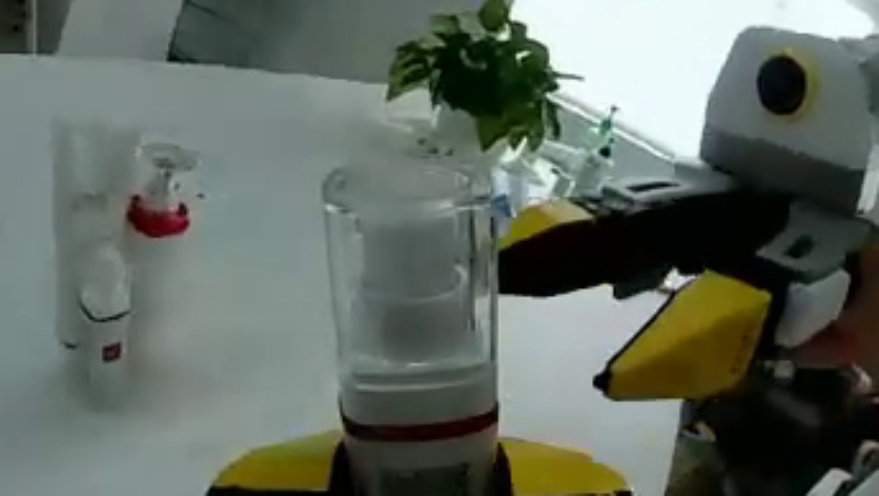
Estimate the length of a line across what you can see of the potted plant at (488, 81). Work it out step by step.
Actual span ≈ 28.9 cm
Edge pixels: (435, 130), (536, 39)
Span in the image = √((536 − 435)² + (130 − 39)²) = 136 px
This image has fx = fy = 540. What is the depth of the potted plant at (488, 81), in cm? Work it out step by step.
Distance from the camera = focal length × actual span ÷ span in the image = 540 × 28.9 ÷ 136 = 114.8 cm
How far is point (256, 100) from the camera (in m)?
1.084
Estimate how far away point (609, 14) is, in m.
2.272
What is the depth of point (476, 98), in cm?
106.6
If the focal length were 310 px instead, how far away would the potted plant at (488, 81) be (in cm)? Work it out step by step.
Distance from the camera = focal length × actual span ÷ span in the image = 310 × 28.9 ÷ 136 = 65.9 cm
